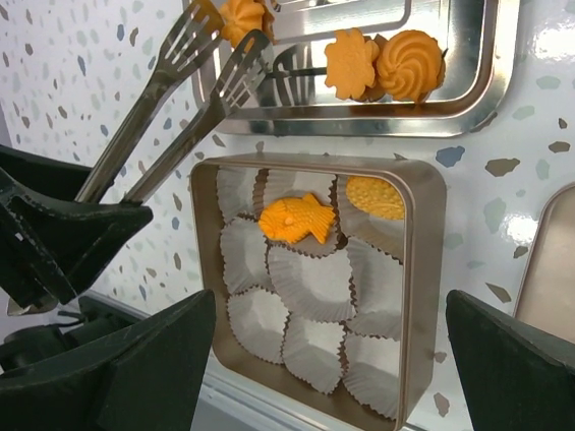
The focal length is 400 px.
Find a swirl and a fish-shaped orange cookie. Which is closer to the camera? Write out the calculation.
Swirl: pixel (410, 60), depth ≈ 23.5 cm
Fish-shaped orange cookie: pixel (292, 218), depth ≈ 30.4 cm
Depths: 23.5 < 30.4
Closer: swirl
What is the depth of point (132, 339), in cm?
9.4
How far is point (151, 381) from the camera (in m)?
0.097
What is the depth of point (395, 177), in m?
0.221
